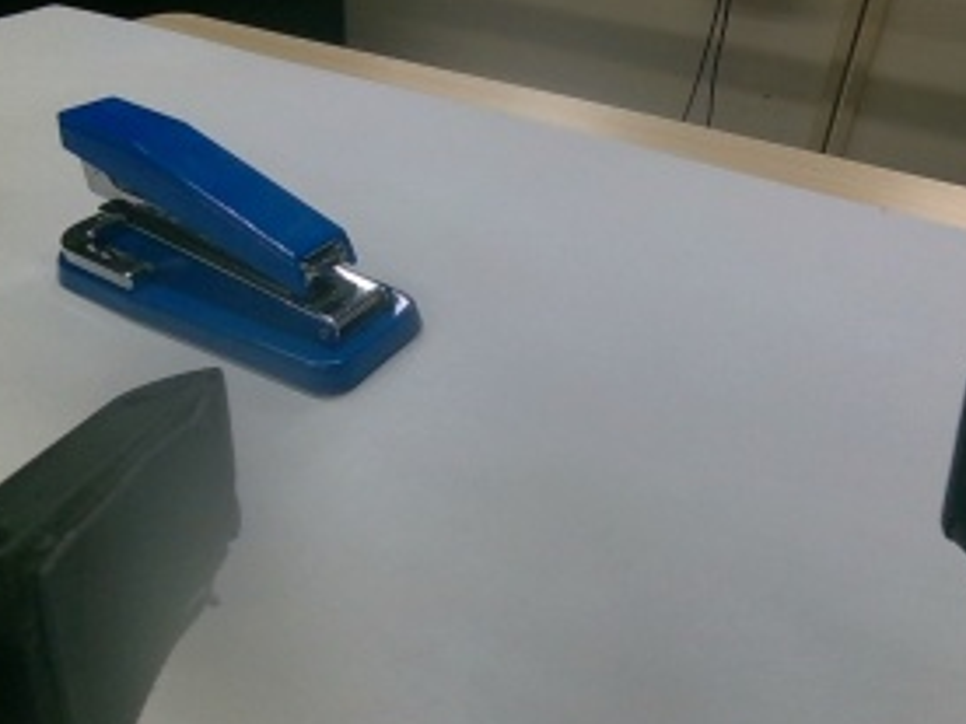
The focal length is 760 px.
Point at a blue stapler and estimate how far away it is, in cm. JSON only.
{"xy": [204, 253], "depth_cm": 24.8}
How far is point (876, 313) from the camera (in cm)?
27.3
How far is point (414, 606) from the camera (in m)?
0.173
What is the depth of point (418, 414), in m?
0.224
